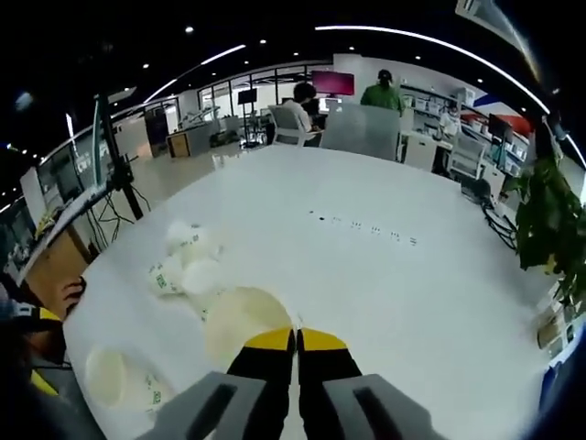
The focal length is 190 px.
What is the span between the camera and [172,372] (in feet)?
0.527

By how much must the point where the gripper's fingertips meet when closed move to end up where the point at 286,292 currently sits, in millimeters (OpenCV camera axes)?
(-23, 28, 140)

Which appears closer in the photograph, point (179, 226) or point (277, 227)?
point (179, 226)

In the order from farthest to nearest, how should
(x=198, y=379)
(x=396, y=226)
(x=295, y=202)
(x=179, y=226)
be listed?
(x=295, y=202)
(x=396, y=226)
(x=179, y=226)
(x=198, y=379)

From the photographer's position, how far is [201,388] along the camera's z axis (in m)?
0.046

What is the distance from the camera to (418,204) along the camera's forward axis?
0.460 metres

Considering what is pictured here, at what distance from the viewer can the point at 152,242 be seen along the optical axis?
1.196 ft

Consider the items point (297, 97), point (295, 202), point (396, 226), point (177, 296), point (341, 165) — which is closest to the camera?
point (177, 296)

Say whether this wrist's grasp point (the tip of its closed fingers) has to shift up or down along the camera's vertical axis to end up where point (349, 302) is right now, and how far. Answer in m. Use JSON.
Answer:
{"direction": "down", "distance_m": 0.038}

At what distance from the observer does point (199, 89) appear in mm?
4479

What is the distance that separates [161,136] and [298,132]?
5.607 m

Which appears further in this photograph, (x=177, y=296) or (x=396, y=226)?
(x=396, y=226)

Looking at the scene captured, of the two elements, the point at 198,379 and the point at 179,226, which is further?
the point at 179,226

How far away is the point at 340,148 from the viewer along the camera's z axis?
1.058 meters

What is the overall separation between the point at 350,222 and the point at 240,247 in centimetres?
23.0

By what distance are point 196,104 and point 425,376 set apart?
745.9cm

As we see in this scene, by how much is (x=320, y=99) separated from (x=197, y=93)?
5.366m

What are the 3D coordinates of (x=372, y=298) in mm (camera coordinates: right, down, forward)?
(113, 91, 251)

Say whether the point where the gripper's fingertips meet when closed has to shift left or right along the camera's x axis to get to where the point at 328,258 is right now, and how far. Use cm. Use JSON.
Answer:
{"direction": "right", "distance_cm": 4.6}

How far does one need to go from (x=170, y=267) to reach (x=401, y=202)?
0.544 m

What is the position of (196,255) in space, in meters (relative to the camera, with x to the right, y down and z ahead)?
(-0.158, 0.033, 0.282)

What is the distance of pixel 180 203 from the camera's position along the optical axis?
0.503 metres

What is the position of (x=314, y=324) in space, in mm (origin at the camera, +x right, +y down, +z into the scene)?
(26, 115, 227)

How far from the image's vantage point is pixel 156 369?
157 millimetres

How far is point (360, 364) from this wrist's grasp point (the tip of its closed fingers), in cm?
12.8

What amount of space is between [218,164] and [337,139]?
279.9 centimetres

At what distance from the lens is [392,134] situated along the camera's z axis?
87.8 centimetres
